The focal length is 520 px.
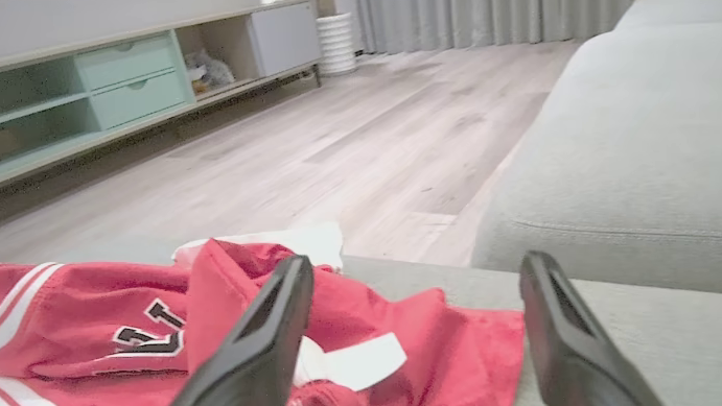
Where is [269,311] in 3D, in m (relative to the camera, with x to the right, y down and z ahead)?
(-0.017, 0.020, 0.097)

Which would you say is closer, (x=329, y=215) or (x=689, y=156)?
(x=689, y=156)

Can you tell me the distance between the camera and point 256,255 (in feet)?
1.04

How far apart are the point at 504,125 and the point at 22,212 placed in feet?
5.74

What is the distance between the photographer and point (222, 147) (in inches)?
88.80

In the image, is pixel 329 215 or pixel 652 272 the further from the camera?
pixel 329 215

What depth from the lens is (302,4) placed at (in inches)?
114.31

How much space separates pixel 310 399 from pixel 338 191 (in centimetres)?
138.0

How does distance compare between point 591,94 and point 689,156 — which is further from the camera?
point 591,94

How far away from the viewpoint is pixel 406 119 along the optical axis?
85.55 inches

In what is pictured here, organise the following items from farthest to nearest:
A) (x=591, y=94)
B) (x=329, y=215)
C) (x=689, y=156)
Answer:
(x=329, y=215), (x=591, y=94), (x=689, y=156)

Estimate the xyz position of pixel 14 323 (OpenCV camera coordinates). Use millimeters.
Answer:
(-200, 70, 310)

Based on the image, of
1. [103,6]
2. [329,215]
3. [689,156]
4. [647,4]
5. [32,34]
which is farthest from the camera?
[103,6]

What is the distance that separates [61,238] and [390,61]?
2.55 metres

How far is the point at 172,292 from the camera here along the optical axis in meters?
0.34

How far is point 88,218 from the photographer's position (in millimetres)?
1748

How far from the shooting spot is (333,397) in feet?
0.64

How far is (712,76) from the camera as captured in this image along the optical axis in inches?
28.57

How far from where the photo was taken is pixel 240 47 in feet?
8.93

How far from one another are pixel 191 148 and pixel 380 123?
0.82m

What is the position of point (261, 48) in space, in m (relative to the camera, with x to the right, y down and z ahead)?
(-0.494, -0.777, 2.698)

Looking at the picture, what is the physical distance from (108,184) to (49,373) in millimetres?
1908

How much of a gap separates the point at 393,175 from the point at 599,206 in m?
1.13
